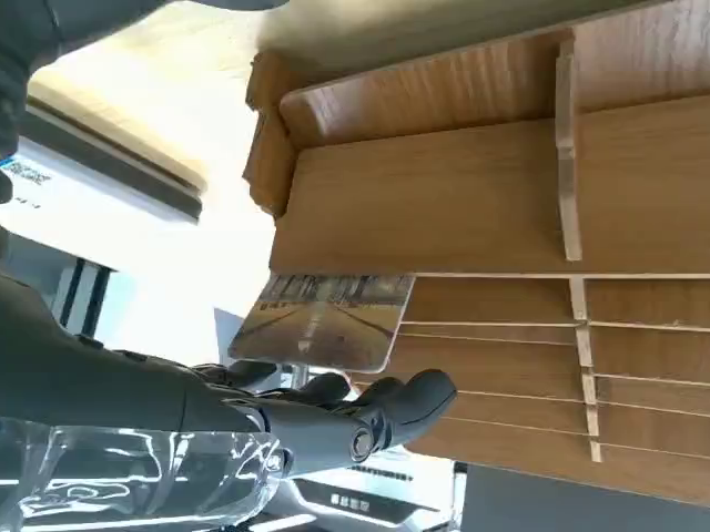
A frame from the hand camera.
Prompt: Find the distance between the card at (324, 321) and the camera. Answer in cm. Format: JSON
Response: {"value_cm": 15.5}

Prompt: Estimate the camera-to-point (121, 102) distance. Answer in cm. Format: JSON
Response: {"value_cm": 23.7}

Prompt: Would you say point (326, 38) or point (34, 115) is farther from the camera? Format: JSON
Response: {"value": "point (34, 115)"}

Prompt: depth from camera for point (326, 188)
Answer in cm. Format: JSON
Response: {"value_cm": 18.3}

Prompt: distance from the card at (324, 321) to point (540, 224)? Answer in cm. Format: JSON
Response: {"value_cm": 7.2}

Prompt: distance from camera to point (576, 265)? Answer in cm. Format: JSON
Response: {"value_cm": 13.5}

